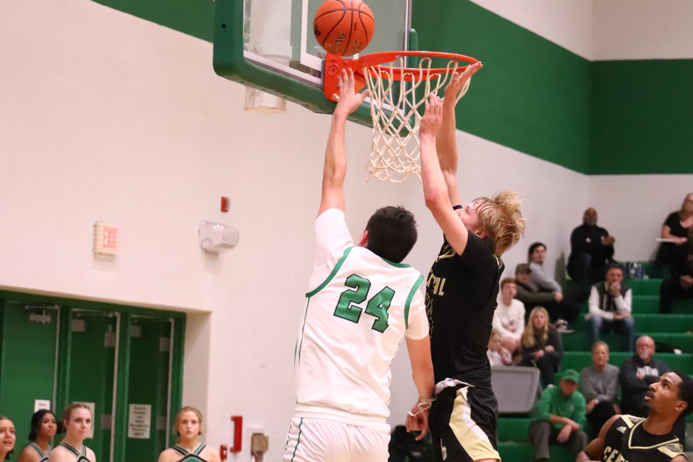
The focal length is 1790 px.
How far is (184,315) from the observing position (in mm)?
17929

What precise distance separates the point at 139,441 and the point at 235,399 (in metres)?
1.16

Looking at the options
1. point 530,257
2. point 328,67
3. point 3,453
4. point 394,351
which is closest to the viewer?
point 394,351

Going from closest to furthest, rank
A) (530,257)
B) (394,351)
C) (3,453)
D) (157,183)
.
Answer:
(394,351), (3,453), (157,183), (530,257)

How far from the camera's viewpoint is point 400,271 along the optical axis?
26.2 feet

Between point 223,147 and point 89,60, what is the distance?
8.42ft

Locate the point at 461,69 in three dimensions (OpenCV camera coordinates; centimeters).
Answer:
(80, -112, 1238)

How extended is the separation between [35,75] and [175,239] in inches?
106

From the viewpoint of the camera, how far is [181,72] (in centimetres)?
1740

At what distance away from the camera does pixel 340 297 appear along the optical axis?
7.79m

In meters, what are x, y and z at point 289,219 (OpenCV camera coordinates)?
(-0.62, -0.13, 19.43)

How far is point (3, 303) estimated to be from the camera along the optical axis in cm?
1532

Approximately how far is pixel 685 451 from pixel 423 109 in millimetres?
5034

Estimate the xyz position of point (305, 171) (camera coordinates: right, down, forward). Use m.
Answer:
(-0.46, -0.67, 19.90)

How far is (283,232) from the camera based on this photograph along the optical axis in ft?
63.2

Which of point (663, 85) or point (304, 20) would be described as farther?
point (663, 85)

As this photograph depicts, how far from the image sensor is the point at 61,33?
15.4 m

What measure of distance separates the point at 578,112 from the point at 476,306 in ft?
68.2

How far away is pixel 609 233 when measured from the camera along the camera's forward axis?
29.5 meters

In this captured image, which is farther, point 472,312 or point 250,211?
point 250,211

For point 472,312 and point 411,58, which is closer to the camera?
point 472,312

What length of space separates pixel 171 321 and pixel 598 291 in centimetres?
940

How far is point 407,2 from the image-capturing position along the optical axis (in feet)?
45.6
